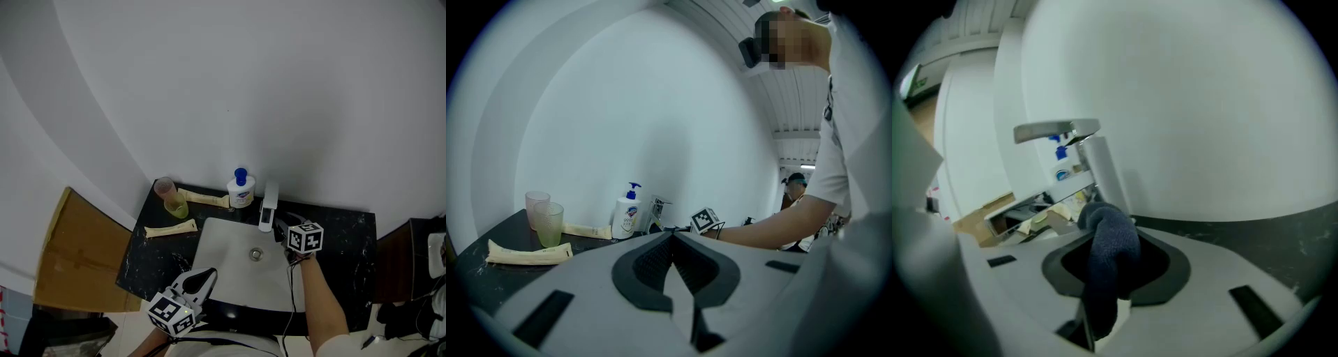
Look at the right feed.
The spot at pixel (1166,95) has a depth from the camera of 10.5 centimetres.
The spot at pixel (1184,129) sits 10.8 centimetres from the camera.
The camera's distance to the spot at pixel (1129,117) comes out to 14.9 centimetres.
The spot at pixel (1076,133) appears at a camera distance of 10.7 centimetres.
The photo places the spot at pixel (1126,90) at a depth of 13.0 centimetres.
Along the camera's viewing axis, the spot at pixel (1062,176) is 18.4 centimetres out.
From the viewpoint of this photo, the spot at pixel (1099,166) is 12.7 centimetres away.
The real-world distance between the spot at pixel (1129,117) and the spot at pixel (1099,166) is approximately 9.1 centimetres.
